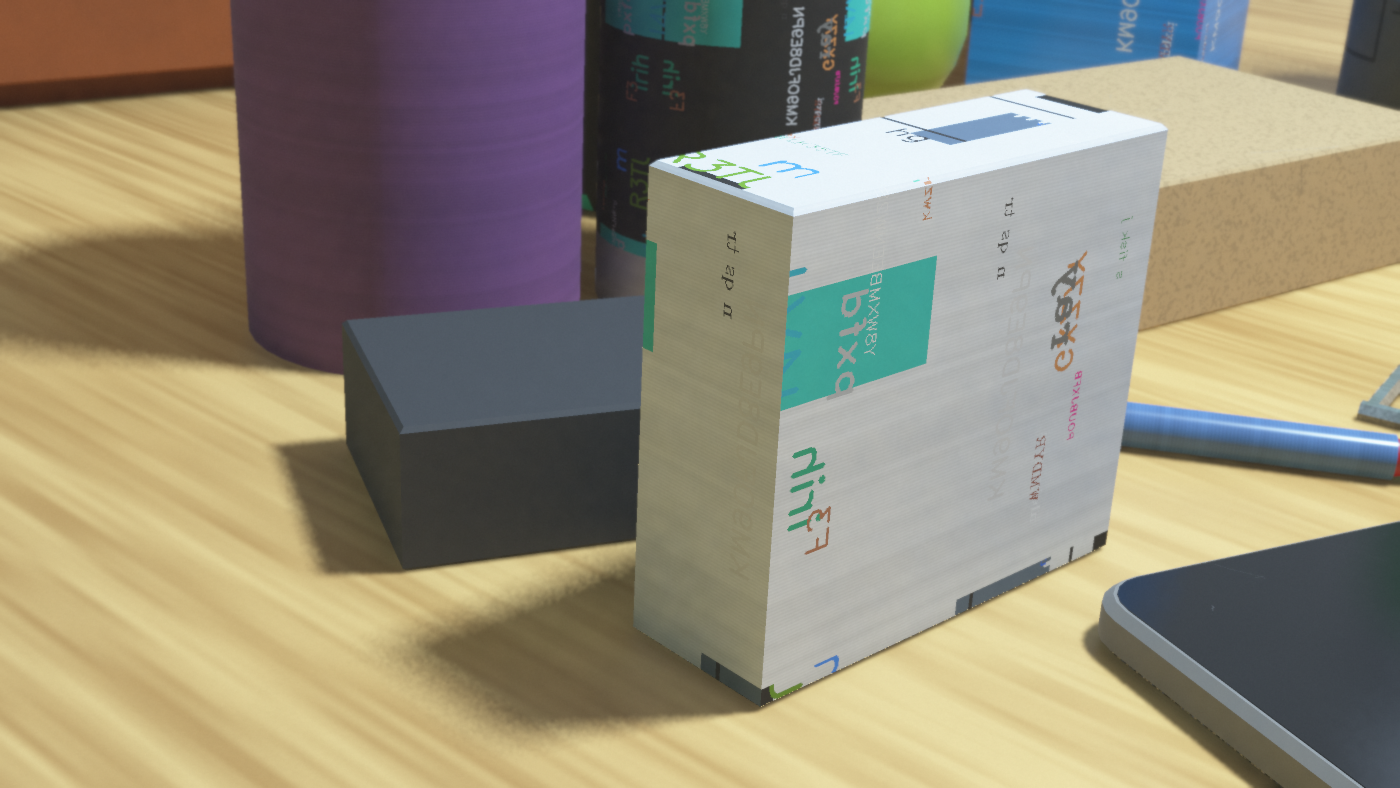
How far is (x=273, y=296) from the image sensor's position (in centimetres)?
35.5

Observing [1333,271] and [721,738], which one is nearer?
[721,738]

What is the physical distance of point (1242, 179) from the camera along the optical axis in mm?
398

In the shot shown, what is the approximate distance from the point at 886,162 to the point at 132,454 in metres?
0.15

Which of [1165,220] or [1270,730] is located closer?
[1270,730]

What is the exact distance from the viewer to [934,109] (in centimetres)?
27.1

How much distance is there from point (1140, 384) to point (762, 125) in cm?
9.5

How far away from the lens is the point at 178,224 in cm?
43.6

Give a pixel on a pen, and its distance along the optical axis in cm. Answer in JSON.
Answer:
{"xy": [1262, 440], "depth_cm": 32.7}

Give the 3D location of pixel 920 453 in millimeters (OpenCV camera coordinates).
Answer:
(31, 8, 253)

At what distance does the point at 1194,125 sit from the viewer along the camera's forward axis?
1.417 ft

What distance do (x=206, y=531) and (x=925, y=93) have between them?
234mm

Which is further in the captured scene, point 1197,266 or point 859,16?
point 1197,266

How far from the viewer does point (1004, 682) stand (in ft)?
0.84

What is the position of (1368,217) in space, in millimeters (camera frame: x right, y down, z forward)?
(163, -43, 434)

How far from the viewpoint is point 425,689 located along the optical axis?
0.25 m

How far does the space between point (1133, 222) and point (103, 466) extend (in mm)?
179

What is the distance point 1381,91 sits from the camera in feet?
1.81
